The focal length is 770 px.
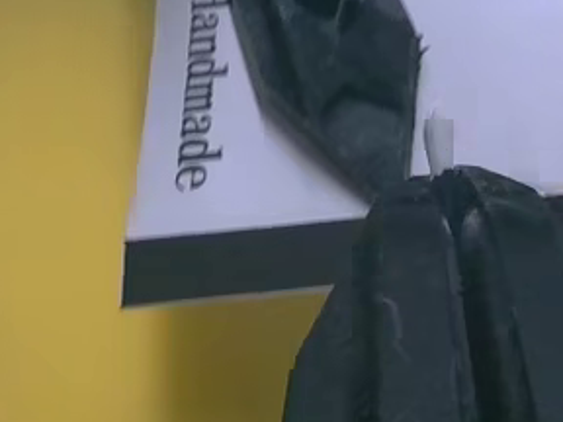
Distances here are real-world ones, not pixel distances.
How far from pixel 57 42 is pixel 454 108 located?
16.1 cm

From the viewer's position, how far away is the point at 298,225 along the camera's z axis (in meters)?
0.127

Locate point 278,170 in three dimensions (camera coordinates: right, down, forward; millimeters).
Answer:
(0, -7, 132)

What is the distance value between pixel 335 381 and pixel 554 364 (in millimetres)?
18

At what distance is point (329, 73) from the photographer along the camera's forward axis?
13.0 cm

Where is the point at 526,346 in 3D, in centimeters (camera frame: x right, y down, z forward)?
(2.0, 1.1, 6.4)

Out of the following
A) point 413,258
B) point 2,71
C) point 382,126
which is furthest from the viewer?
point 2,71

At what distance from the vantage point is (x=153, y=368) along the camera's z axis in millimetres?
185

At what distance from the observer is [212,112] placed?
5.53 inches

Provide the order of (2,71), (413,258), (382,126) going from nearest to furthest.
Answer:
1. (413,258)
2. (382,126)
3. (2,71)

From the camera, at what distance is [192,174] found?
13.5cm

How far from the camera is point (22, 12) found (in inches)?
10.02

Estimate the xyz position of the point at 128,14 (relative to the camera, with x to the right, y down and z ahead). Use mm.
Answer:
(-52, -67, 265)

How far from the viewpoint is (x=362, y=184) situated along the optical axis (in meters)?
0.125

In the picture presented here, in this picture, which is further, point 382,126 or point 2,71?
point 2,71

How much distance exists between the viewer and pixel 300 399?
68 millimetres

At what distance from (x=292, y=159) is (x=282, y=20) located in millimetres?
25

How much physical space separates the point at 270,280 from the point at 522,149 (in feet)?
0.150

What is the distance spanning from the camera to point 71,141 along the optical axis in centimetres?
22.3

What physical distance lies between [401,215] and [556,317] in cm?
2.1

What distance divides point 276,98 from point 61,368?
84mm

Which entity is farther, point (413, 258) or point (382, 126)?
point (382, 126)

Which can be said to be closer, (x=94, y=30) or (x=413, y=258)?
(x=413, y=258)
